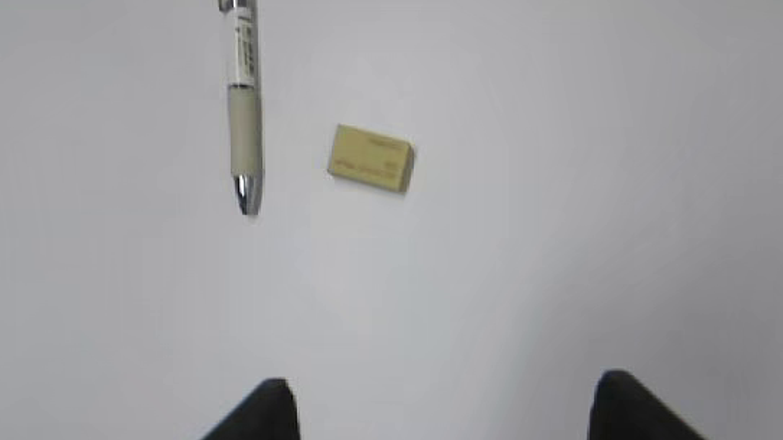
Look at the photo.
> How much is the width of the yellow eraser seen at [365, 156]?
~2.1 centimeters
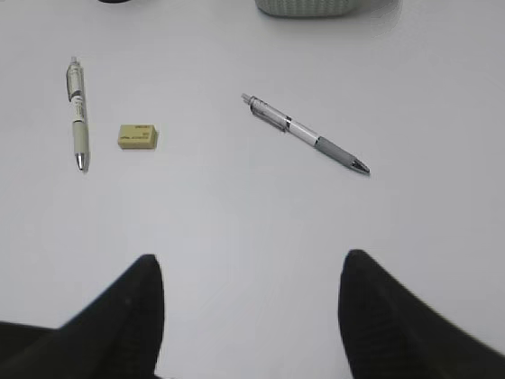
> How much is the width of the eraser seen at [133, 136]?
~2.3 centimeters
